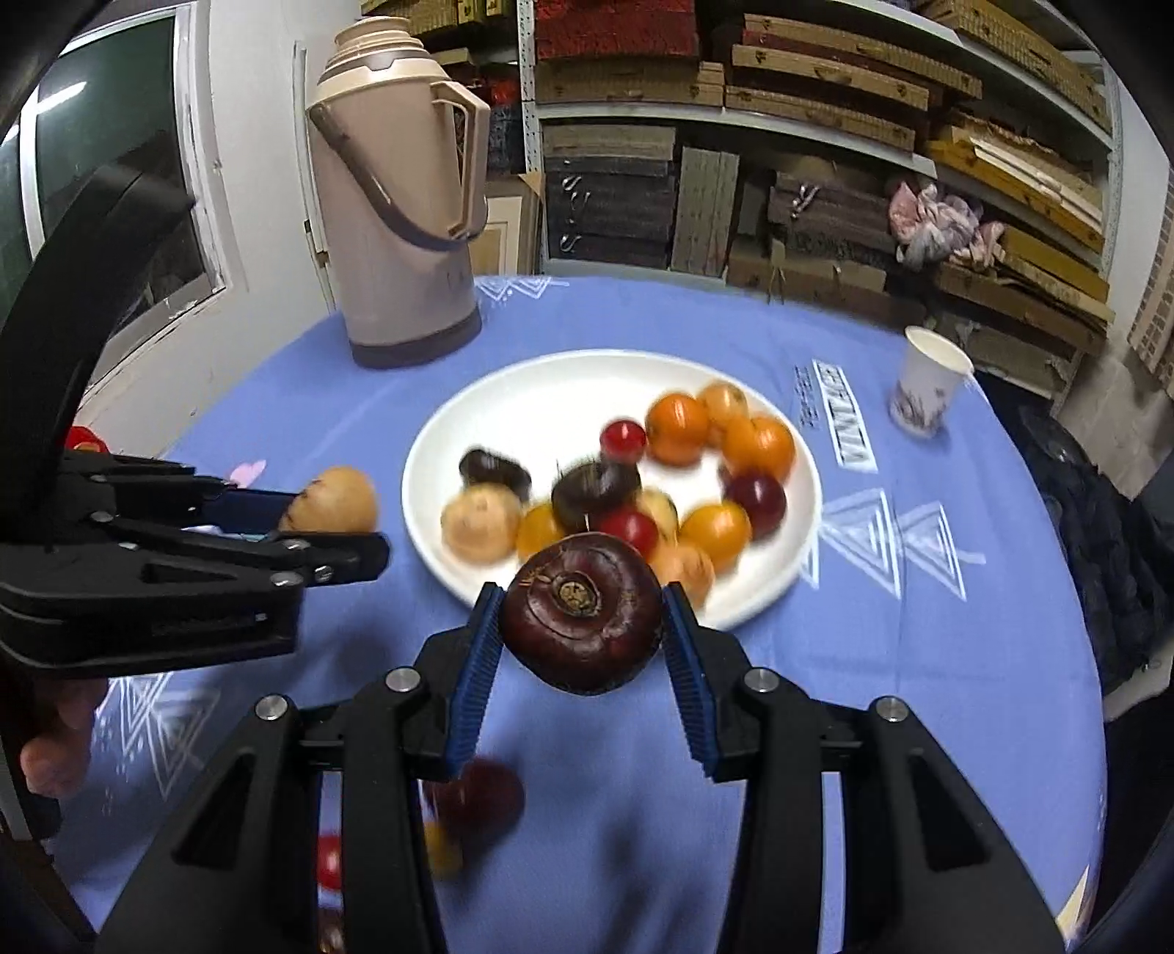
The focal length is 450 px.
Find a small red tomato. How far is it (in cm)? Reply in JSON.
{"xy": [621, 442], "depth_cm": 29.3}
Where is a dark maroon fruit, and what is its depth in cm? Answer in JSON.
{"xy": [580, 610], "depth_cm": 10.8}
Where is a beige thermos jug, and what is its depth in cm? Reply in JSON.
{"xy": [401, 213], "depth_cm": 31.5}
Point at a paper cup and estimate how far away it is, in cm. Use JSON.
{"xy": [939, 365], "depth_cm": 28.2}
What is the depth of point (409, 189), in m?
0.327
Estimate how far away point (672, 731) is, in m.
0.184
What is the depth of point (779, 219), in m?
1.005
